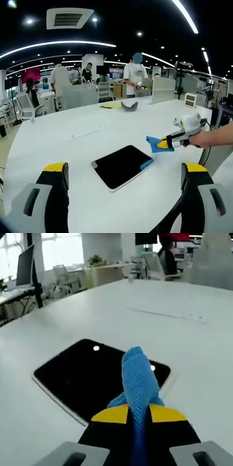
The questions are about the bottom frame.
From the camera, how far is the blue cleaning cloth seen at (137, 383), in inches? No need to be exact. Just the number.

5

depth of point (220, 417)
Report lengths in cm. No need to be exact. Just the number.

16

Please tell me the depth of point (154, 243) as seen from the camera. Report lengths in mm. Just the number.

3051

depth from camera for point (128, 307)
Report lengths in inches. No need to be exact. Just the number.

22

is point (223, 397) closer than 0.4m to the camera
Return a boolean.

True

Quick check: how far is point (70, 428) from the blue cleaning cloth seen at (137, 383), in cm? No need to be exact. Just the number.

14

